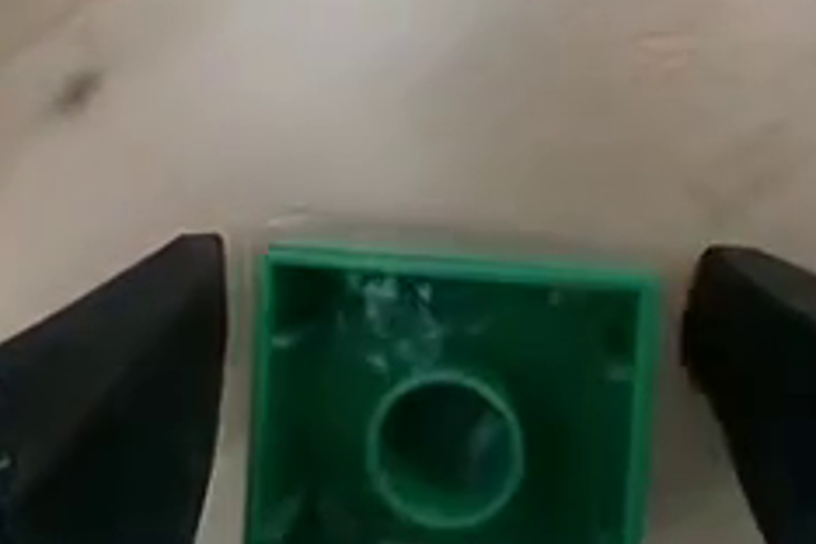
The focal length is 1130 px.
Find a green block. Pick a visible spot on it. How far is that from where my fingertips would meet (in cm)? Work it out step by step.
Where the fingertips would meet: pixel (466, 309), depth: about 11.0 cm
Green block: pixel (448, 367), depth: about 9.9 cm
Ahead = object depth - fingertip depth = 9.9 - 11.0 = -1.1 cm
Right of the fingertips: about -0.3 cm
Down from the fingertips: about 0.3 cm
Total distance = sqrt(ahead^2 + right^2 + down^2) = sqrt((-1.1)^2 + (-0.3)^2 + 0.3^2) = 1.2 cm
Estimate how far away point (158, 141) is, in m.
0.11
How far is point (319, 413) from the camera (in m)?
0.10
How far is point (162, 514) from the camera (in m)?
0.09
